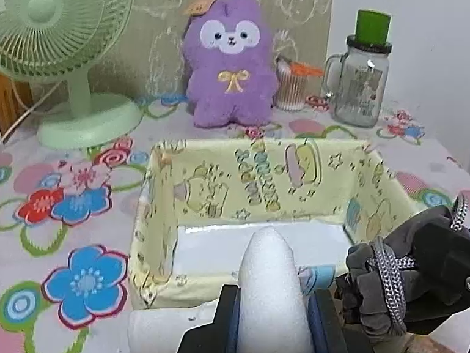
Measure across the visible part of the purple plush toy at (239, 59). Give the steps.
Actual size ≈ 12.8 cm
Edges: (189, 65), (272, 56)
Size in the image = √((272 - 189)² + (65 - 56)²) = 83 px
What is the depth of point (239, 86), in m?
0.53
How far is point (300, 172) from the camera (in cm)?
33.9
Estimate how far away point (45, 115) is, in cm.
52.0
